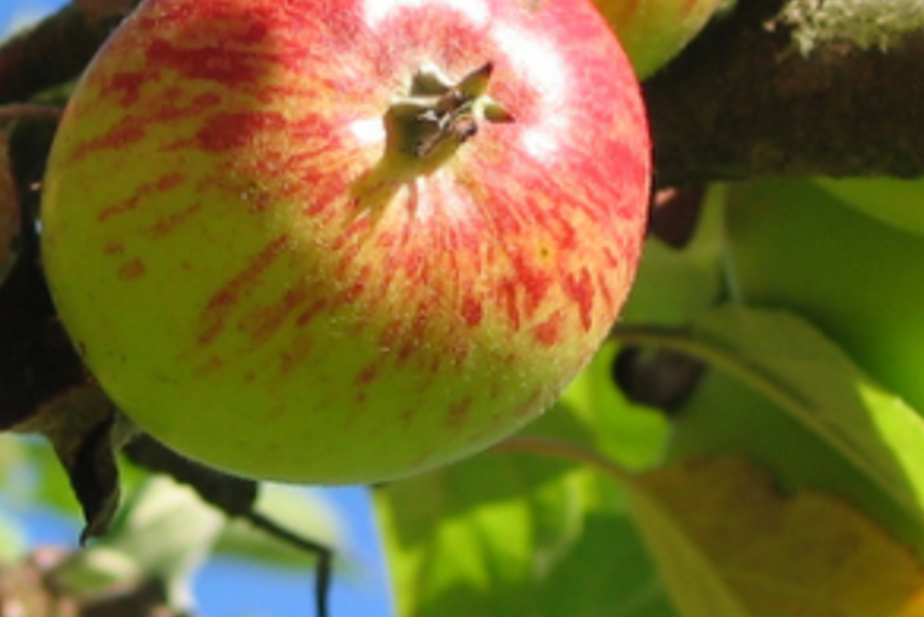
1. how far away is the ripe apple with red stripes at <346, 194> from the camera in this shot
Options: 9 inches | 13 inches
13 inches
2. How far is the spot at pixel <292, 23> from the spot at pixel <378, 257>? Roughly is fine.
1 inch
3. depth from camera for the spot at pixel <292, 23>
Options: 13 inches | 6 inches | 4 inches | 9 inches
13 inches
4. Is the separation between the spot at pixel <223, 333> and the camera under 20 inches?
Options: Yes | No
Yes
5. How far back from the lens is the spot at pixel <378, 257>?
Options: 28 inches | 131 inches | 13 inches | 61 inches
13 inches
